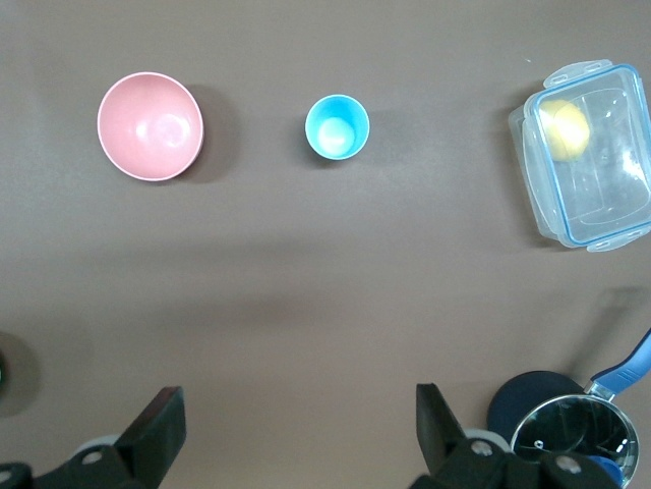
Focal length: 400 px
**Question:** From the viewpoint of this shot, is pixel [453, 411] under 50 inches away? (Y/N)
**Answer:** Y

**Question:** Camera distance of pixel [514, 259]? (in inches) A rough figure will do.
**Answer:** 22 inches

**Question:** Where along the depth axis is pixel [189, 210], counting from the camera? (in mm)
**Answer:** 562 millimetres

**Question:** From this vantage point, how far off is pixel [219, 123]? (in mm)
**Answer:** 547 millimetres

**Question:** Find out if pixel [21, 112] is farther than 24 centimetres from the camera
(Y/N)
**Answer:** Y

